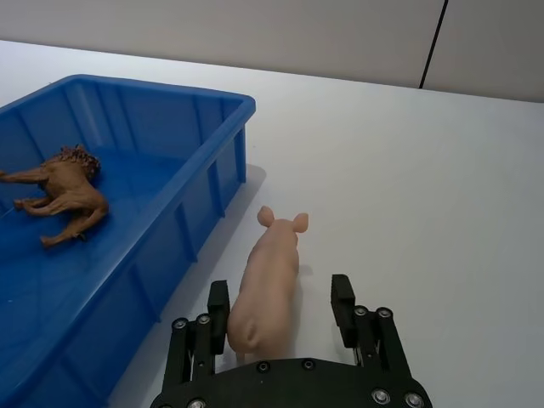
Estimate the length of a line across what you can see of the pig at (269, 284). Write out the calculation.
Actual size ≈ 2.7 cm
Opposite edges: (241, 280), (295, 288)
Apparent size = √((295 − 241)² + (288 − 280)²) = 55 px
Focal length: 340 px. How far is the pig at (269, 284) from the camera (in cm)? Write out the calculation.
Distance = focal length × actual size ÷ apparent size = 340 × 2.7 ÷ 55 = 16.7 cm
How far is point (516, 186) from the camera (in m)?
0.293
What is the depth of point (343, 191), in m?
0.289
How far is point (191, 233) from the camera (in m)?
0.215
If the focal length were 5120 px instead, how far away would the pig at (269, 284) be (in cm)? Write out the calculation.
Distance = focal length × actual size ÷ apparent size = 5120 × 2.7 ÷ 55 = 251.3 cm
